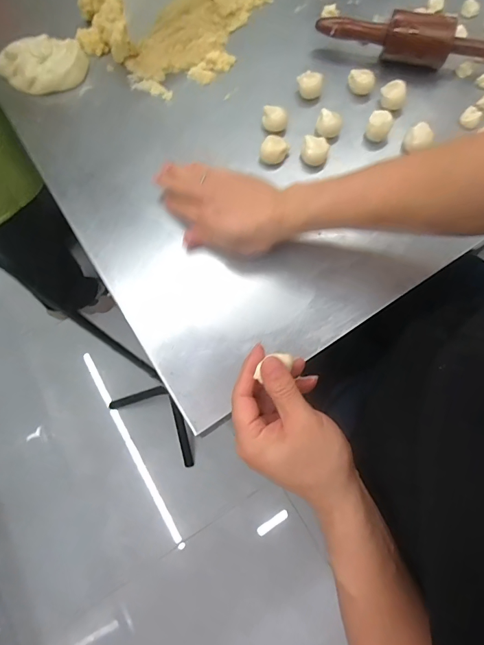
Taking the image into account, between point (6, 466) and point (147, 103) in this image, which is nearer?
point (147, 103)

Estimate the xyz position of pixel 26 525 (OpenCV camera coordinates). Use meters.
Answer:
(-0.662, 0.625, 1.237)

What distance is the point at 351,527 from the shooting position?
0.300 metres

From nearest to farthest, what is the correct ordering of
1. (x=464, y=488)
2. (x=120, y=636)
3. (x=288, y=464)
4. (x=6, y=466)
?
(x=288, y=464) < (x=464, y=488) < (x=120, y=636) < (x=6, y=466)

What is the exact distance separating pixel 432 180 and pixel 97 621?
4.592ft

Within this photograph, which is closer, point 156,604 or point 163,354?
point 163,354

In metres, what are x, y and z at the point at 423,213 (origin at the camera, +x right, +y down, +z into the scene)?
(0.173, -0.104, 0.364)

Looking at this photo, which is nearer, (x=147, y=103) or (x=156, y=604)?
(x=147, y=103)

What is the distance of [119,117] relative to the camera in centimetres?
56.8

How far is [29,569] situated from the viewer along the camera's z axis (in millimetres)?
1165

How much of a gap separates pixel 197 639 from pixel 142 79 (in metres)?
1.403

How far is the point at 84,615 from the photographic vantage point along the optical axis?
114.8 cm

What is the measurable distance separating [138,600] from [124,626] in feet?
0.228

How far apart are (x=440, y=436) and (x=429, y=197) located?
0.260m

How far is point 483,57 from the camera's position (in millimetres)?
552

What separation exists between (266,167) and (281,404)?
35.4 cm

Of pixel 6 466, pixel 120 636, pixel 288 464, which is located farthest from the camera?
pixel 6 466

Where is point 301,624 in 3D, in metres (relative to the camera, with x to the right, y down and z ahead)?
(0.179, 0.904, 1.180)

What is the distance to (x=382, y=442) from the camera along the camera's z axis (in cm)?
43.9

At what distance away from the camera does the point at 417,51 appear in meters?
0.544

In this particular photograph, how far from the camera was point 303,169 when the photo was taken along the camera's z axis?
1.722ft

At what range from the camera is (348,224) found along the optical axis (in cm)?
40.2

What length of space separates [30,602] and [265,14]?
151.6 centimetres
